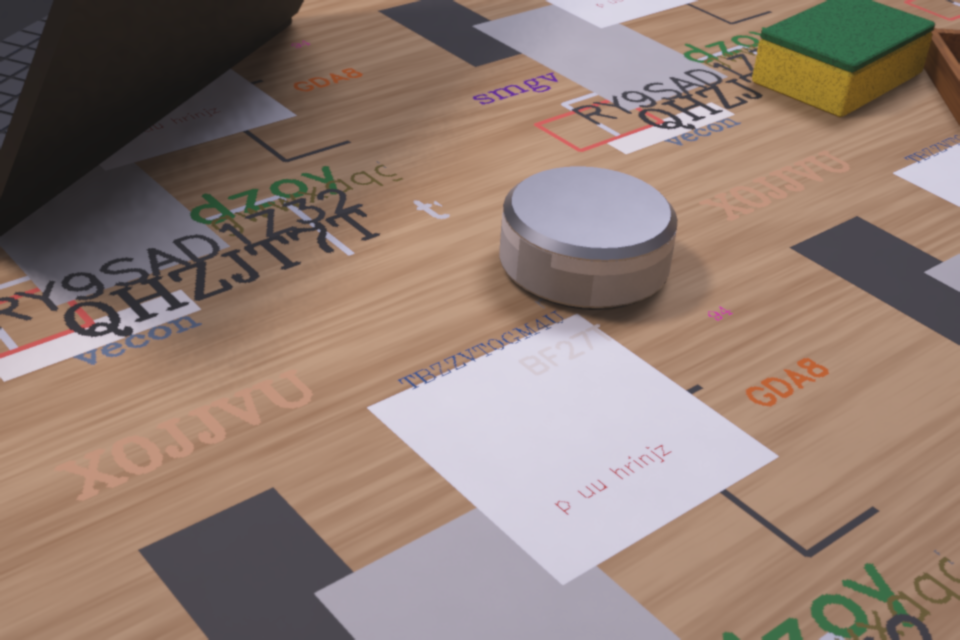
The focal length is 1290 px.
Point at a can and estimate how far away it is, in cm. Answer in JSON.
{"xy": [587, 237], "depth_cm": 59.9}
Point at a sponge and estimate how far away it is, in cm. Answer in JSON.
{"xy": [842, 53], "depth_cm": 78.8}
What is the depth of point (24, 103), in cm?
56.4
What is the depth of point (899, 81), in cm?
83.5
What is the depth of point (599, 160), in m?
0.735
